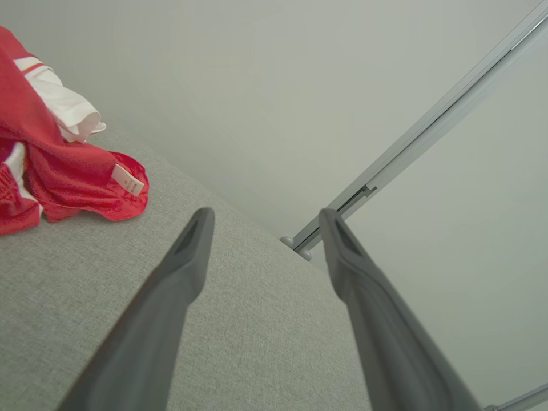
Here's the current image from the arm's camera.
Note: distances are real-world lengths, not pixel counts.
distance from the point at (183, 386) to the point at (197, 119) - 58.3 cm
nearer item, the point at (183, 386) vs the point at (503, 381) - the point at (183, 386)
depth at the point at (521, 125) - 61.2 cm
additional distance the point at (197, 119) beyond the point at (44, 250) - 46.0 cm
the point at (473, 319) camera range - 86.3 cm
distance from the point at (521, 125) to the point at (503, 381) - 93.6 cm
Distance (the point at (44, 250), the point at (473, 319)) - 108.5 cm
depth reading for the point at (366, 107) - 62.4 cm
